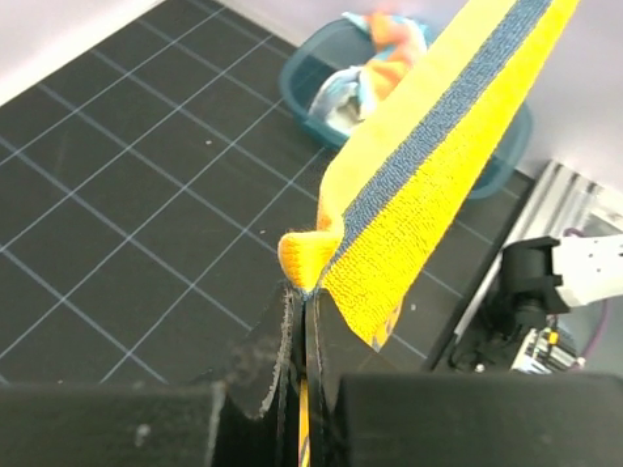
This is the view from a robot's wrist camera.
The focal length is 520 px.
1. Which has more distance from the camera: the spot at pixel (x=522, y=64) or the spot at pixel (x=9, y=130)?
spot at pixel (x=9, y=130)
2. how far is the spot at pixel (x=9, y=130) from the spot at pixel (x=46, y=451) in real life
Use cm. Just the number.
82.8
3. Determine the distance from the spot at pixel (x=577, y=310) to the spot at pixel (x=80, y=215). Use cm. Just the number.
68.3
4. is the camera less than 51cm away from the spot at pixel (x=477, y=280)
No.
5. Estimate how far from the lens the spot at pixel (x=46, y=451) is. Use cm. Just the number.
3.1
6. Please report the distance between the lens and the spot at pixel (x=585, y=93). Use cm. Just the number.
72.7
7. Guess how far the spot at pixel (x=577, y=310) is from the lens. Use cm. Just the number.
69.9
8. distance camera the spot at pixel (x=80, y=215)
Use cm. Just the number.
67.6
